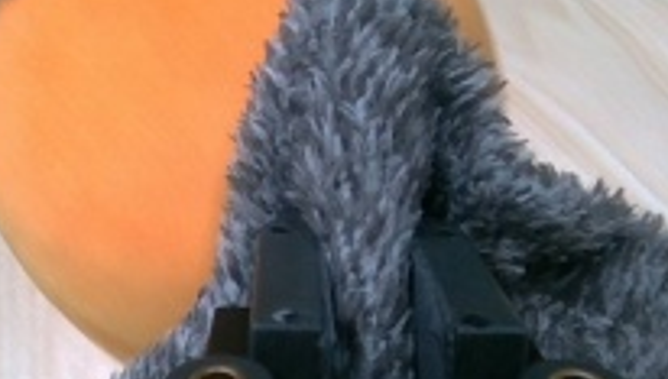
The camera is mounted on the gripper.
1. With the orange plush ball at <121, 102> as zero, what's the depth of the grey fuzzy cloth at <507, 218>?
-1.5 inches.
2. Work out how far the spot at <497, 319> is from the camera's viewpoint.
2.8 inches.
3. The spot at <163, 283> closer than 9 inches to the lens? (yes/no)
Yes.
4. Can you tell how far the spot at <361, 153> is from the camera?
3.5 inches.
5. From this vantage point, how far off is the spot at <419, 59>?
3.6 inches.
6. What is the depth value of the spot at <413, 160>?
3.5 inches.
